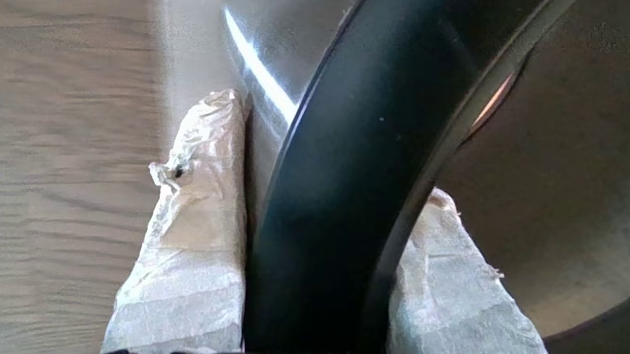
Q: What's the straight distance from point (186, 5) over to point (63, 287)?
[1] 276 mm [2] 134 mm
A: [1] 276 mm
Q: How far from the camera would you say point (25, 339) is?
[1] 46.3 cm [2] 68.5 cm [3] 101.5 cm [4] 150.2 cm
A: [1] 46.3 cm
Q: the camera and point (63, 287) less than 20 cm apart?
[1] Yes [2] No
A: [2] No
